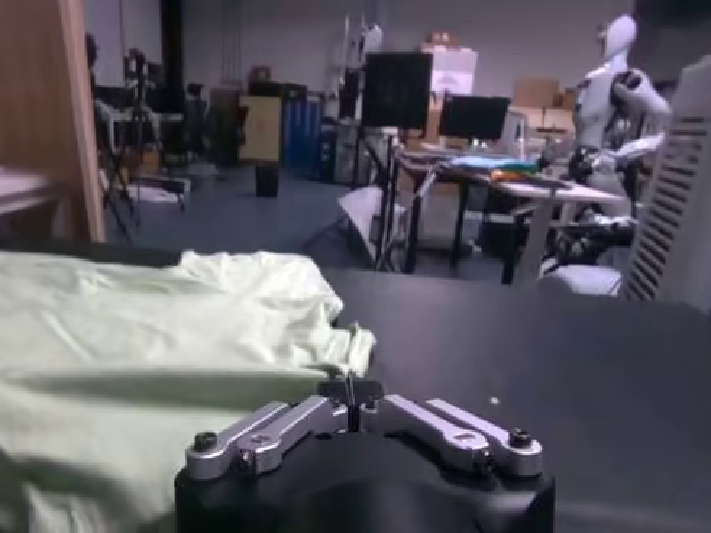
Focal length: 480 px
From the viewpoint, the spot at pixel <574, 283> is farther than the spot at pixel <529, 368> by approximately 7 feet.
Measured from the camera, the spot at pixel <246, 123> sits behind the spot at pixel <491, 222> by 12 feet.
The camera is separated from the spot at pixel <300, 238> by 13 feet.
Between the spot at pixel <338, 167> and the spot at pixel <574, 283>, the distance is 15 feet.
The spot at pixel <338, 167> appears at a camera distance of 22 feet.
